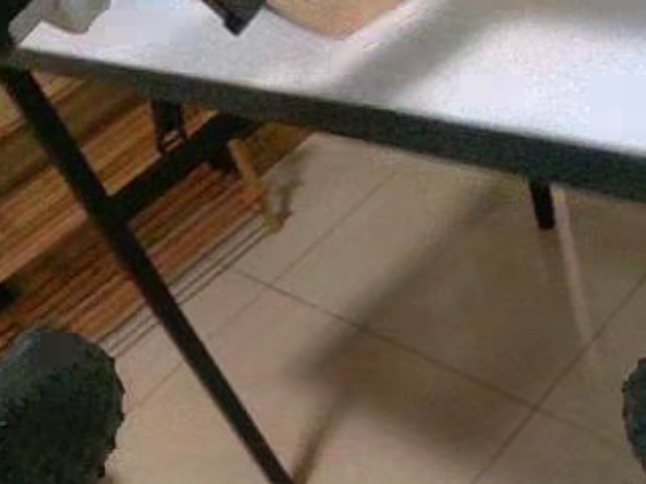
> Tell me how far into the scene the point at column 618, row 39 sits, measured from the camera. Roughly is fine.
23 cm.
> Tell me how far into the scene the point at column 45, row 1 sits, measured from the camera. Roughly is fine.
18 cm.
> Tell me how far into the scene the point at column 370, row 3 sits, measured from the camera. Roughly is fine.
30 cm.
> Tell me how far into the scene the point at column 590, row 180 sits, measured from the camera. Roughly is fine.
20 cm.
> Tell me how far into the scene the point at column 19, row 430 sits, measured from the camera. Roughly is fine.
8 cm.
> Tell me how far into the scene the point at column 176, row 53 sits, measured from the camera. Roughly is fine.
35 cm.
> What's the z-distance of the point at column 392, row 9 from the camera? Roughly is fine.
30 cm.
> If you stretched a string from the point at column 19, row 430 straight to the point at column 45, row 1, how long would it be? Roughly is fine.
13 cm.
